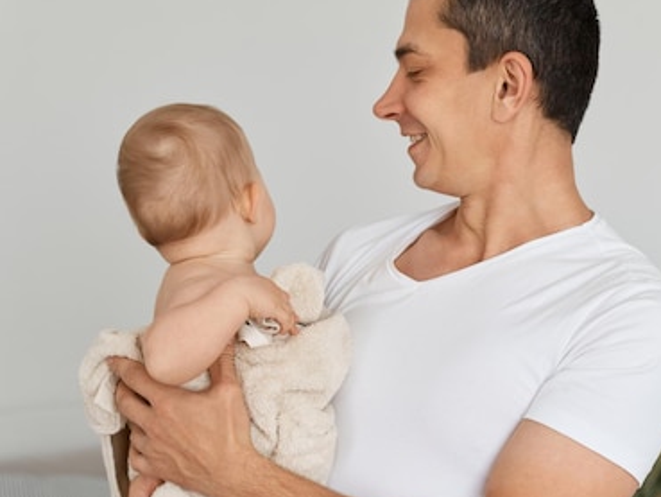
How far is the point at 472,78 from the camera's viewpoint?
5.21 feet

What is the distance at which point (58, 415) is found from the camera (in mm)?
3174

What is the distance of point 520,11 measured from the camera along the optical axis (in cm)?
158

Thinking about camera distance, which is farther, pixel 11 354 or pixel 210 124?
pixel 11 354

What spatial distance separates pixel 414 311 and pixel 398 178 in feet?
5.66

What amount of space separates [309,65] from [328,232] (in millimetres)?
403

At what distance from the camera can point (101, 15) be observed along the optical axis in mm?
3176

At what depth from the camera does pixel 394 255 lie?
1.74m

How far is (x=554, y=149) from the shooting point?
1637 mm

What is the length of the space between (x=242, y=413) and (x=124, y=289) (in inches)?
69.3

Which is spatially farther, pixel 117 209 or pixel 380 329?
pixel 117 209

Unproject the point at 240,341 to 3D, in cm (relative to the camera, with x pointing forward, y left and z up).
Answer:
(158, 10, -11)

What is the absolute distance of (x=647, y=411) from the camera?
55.3 inches

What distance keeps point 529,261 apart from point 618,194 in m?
1.97

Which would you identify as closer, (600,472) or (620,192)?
(600,472)

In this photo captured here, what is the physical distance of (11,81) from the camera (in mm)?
3130

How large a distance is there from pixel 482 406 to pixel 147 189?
0.47m

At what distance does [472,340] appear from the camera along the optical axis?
59.8 inches

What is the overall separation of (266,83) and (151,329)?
1.78m

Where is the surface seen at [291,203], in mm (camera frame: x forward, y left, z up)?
(3268, 94, 108)

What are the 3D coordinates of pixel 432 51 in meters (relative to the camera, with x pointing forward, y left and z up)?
(1.60, -0.12, 0.23)
